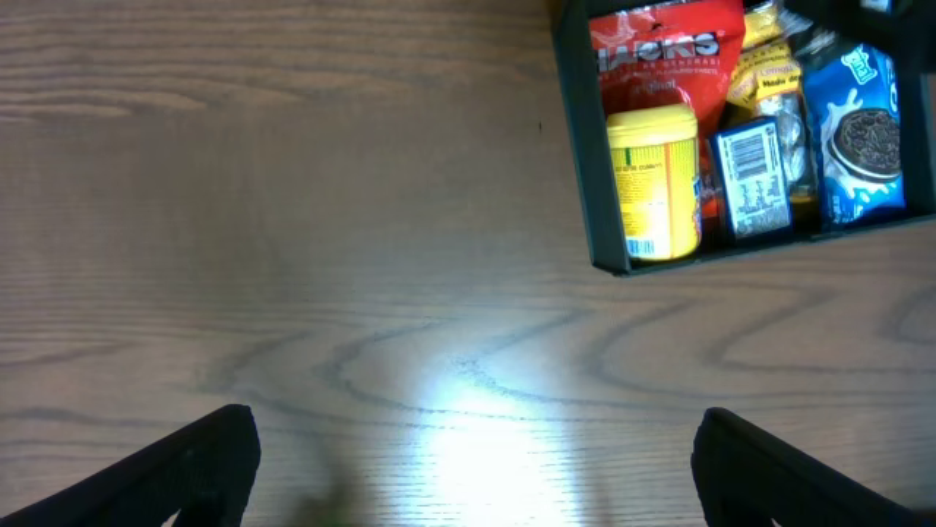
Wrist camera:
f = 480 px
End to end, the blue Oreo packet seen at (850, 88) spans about 9.6 centimetres.
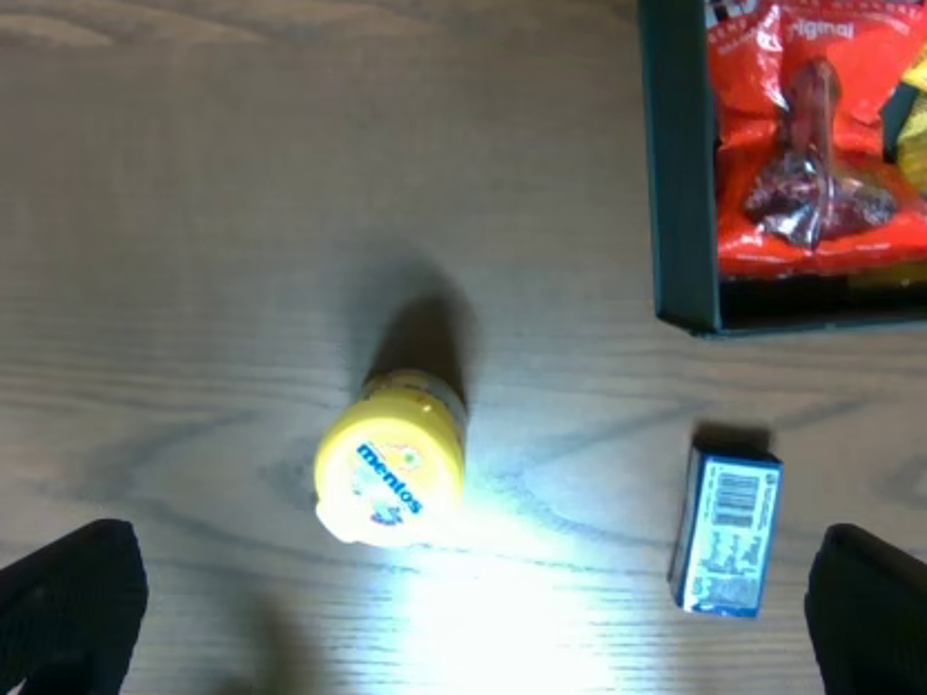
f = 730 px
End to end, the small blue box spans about 7.6 centimetres.
